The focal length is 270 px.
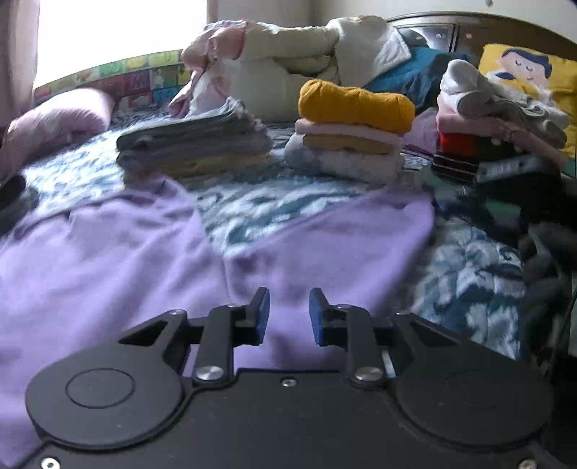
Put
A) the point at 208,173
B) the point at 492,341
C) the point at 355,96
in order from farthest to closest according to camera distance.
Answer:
the point at 208,173 → the point at 355,96 → the point at 492,341

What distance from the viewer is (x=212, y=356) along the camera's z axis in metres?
0.07

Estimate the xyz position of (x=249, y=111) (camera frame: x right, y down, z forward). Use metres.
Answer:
(-0.128, -0.389, 0.809)

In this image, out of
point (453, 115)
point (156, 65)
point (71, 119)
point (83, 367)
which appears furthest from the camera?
point (156, 65)

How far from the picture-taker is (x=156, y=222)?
29.1 cm

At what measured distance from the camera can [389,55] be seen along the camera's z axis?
2.297 feet

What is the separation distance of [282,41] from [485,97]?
2.173 feet

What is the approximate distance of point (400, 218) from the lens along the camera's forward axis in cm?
30.8

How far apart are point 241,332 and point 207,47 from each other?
85.4 centimetres

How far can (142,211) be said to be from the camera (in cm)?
31.5

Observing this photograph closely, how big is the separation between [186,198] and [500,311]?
1.239 feet

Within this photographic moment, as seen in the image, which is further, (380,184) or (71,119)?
(71,119)

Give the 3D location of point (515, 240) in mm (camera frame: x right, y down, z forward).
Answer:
(291, 11, 256)

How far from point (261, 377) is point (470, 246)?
298 millimetres

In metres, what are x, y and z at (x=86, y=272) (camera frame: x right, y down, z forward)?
(-0.198, 0.040, 0.208)

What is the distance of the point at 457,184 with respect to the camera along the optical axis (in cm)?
30.7

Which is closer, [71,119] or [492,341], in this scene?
[492,341]

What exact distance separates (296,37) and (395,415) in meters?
0.91

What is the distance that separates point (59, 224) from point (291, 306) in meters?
0.35

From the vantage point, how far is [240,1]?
4.137ft

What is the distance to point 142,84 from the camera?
132.1 cm

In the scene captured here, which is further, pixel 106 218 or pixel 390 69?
pixel 390 69

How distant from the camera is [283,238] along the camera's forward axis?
278 mm
